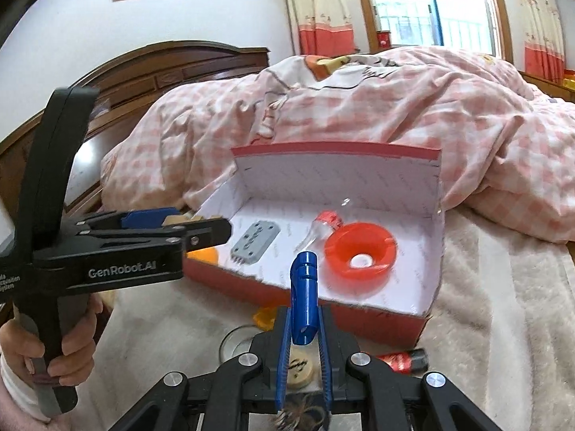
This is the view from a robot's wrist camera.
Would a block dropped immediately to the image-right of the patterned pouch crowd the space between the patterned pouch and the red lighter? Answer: yes
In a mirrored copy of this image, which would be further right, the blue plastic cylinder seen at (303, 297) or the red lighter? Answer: the blue plastic cylinder
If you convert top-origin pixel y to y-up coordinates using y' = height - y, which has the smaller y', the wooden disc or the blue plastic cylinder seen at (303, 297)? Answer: the wooden disc
